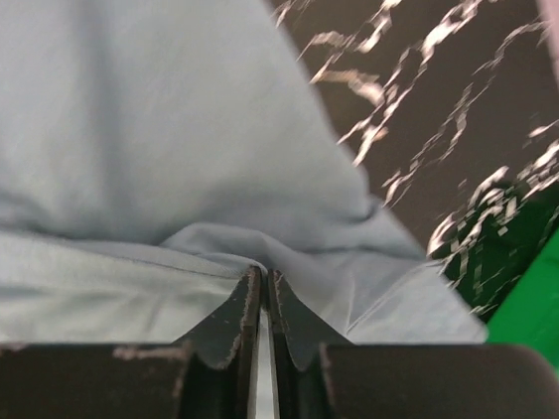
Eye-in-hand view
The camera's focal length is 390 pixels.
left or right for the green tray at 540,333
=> right
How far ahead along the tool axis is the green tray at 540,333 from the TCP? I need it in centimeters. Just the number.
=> 3.2
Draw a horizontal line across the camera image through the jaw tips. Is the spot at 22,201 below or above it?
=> above
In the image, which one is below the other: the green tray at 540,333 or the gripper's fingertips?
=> the green tray at 540,333
